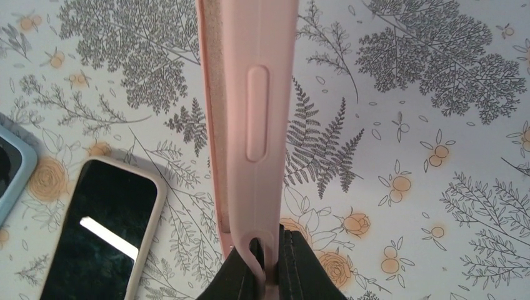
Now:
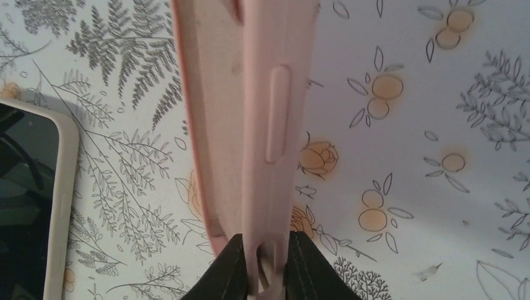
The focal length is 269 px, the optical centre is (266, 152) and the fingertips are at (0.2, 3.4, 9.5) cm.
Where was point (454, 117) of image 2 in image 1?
[438, 205]
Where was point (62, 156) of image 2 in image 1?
[156, 209]
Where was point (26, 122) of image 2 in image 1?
[126, 179]
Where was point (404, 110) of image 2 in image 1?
[410, 198]
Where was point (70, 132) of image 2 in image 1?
[163, 190]
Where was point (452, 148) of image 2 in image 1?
[437, 223]
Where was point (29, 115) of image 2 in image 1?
[126, 173]
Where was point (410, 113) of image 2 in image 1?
[414, 200]
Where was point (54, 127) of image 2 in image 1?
[152, 186]
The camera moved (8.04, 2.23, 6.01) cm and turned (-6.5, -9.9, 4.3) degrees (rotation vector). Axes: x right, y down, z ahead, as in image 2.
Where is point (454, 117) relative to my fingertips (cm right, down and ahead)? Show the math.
Match in image 1: (438, 205)
Lens distortion: small
Corrected for the turn = (438, 205) rotated by (6.5, 9.9, -4.3) degrees = (512, 163)
Parallax in x = 512 - 454 = 58 px
Pixels from centre = 512 - 266 = 246 px
Depth = (focal length * move right - pixels from centre * move ahead) / parallax = (269 * 8.04 - 246 * 6.01) / 58 = (2162.76 - 1478.46) / 58 = 684.3 / 58 = 11.8 cm
Right of the camera = (x - centre x) * depth / focal length = (454 - 266) * 11.8 / 269 = 8.2 cm
Down from the camera = (y - centre y) * depth / focal length = (117 - 152) * 11.8 / 269 = -1.5 cm
Offset = (right, down, depth) - fingertips = (8.2, -1.5, 11.8) - (0.2, 3.4, 9.5) = (8.0, -4.9, 2.3) cm
If I closed now, would that point be between the fingertips? no
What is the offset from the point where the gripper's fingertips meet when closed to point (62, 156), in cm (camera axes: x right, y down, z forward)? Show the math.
Match in image 1: (156, 209)
Lens distortion: small
Corrected for the turn = (156, 209) rotated by (6.5, 9.9, -4.3) degrees = (212, 181)
Parallax in x = 212 - 62 = 150 px
Pixels from centre = 212 - 266 = -54 px
Depth = (focal length * move right - pixels from centre * move ahead) / parallax = (269 * 8.04 - (-54) * 6.01) / 150 = (2162.76 - (-324.54)) / 150 = 2487.3 / 150 = 16.6 cm
Right of the camera = (x - centre x) * depth / focal length = (62 - 266) * 16.6 / 269 = -12.6 cm
Down from the camera = (y - centre y) * depth / focal length = (156 - 152) * 16.6 / 269 = 0.2 cm
Offset = (right, down, depth) - fingertips = (-12.6, 0.2, 16.6) - (0.2, 3.4, 9.5) = (-12.8, -3.2, 7.1) cm
If I closed now, would that point be between the fingertips? no
